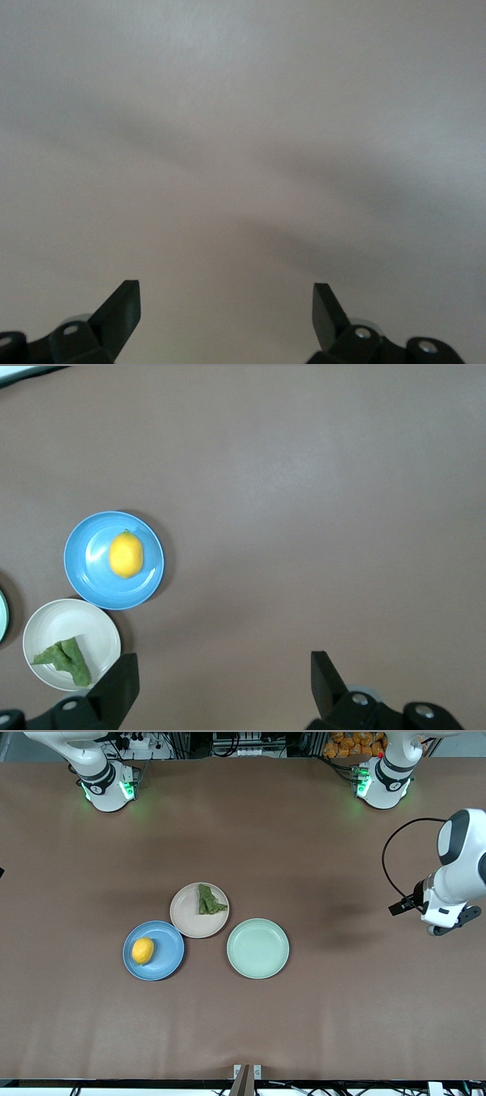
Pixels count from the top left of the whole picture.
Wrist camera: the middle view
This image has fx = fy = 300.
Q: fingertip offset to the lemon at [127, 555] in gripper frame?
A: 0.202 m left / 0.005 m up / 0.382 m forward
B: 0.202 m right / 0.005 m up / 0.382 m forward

A: 0.202 m left / 0.005 m up / 0.382 m forward

